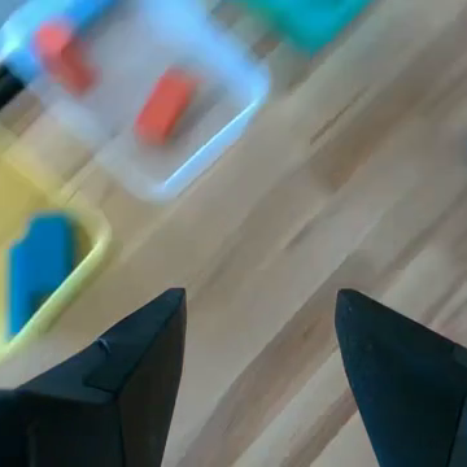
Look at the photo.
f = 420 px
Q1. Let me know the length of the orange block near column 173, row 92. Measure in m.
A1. 0.070 metres

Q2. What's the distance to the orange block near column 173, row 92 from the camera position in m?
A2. 0.364 metres

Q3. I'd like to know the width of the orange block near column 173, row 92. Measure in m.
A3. 0.031 metres

